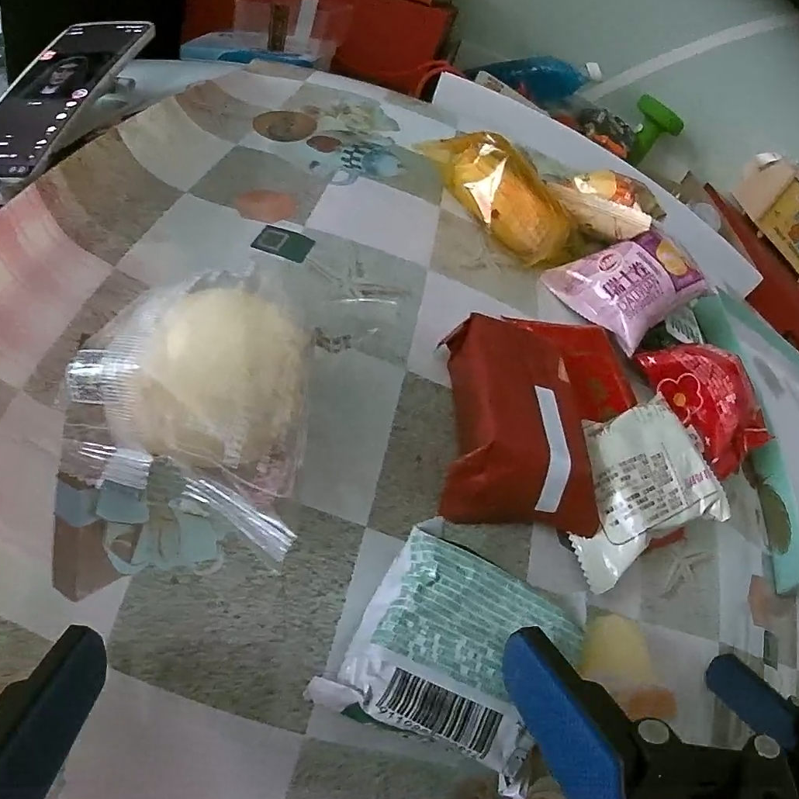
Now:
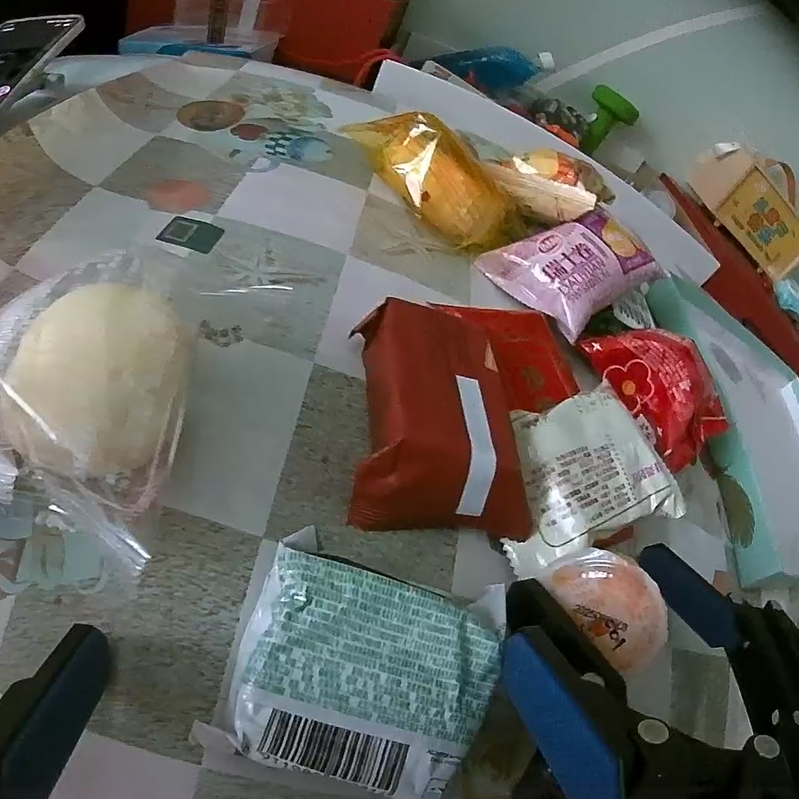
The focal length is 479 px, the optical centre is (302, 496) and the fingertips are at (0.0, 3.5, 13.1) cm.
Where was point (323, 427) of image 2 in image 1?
[416, 429]
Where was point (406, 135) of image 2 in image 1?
[476, 154]
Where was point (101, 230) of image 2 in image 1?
[196, 236]
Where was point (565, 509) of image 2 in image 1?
[626, 510]
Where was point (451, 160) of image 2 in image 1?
[519, 181]
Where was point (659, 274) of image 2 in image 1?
[707, 291]
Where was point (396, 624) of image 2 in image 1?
[503, 609]
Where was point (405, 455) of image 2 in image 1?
[494, 457]
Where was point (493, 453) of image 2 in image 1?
[568, 457]
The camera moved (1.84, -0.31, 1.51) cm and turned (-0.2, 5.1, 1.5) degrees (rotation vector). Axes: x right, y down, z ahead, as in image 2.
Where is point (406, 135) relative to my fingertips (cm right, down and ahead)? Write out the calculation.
In image 1: (476, 154)
Lens distortion: too large to triangulate
Depth by eye: about 19.0 cm
Right of the camera: about 5.3 cm
Down from the camera: about -18.5 cm
Offset = (right, down, depth) - fingertips = (5.3, -18.5, 19.0) - (0.0, 3.5, 13.1) = (5.3, -22.0, 5.9) cm
Between the fingers? no
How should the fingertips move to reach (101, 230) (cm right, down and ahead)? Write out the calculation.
In image 1: (196, 236)
Lens distortion: too large to triangulate
Depth by eye: about 16.5 cm
Right of the camera: about -8.4 cm
Down from the camera: about -11.1 cm
Offset = (right, down, depth) - fingertips = (-8.4, -11.1, 16.5) - (0.0, 3.5, 13.1) = (-8.4, -14.6, 3.4) cm
Between the fingers? no
